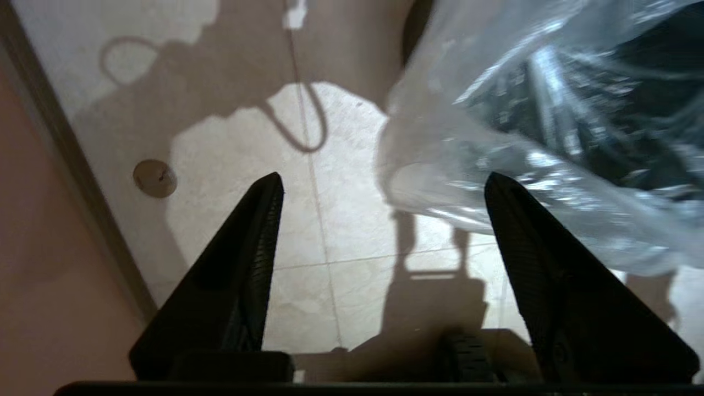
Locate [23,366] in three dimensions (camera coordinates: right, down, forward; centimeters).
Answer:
(-34.9, 17.4, 38.1)

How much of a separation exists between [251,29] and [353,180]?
245mm

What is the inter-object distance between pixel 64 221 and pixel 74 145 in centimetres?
10.7

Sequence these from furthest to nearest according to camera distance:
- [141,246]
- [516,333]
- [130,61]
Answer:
[516,333], [141,246], [130,61]

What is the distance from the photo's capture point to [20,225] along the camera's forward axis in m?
0.399

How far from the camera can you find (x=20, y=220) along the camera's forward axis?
1.313 feet

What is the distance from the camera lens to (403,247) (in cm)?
60.6

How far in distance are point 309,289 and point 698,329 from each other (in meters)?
0.824

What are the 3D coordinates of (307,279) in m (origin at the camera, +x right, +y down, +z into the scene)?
(-0.076, 0.130, 0.620)

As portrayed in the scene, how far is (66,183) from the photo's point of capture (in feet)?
1.534

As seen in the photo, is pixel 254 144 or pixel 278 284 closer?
pixel 254 144

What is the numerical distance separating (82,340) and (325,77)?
46.8cm

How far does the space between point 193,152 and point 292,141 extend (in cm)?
14.1

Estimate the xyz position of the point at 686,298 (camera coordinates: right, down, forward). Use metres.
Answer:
(0.671, 0.189, 0.707)

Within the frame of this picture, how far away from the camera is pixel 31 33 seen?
430 mm

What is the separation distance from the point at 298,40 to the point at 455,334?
0.591 meters

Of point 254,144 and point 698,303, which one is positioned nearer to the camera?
point 254,144

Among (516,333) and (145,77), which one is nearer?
(145,77)

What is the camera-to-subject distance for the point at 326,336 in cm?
68.0

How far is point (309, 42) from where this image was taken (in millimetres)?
460

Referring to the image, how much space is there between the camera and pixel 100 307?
0.502 meters

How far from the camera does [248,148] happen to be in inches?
20.19

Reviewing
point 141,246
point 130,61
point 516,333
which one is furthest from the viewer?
point 516,333
